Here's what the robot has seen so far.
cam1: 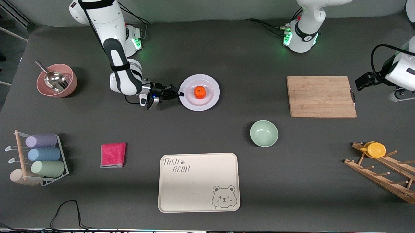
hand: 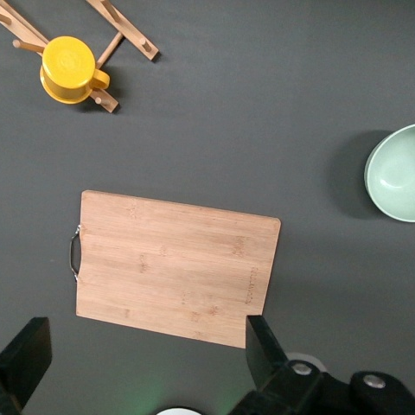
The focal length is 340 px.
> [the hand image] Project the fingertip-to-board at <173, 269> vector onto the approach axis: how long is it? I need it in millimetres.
About 403 millimeters.
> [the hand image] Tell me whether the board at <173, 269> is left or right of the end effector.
Right.
